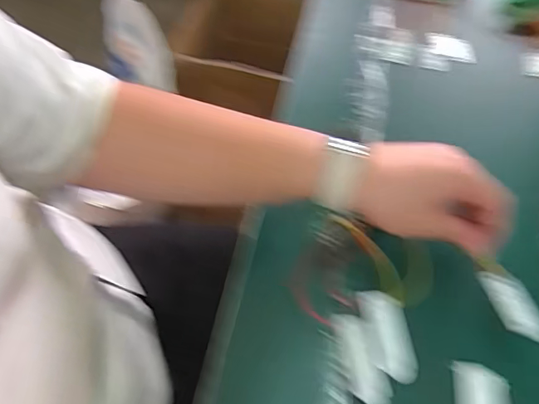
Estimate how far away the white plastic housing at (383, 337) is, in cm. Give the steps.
Edge pixels: (375, 290), (402, 383)
True size ≈ 7.4 cm
Size in pixels = √((402 - 375)² + (383 - 290)²) = 97 px
Focal length ≈ 480 px
Distance from the camera = focal length · true size / size in pixels = 480 · 7.4 / 97 = 36.6 cm
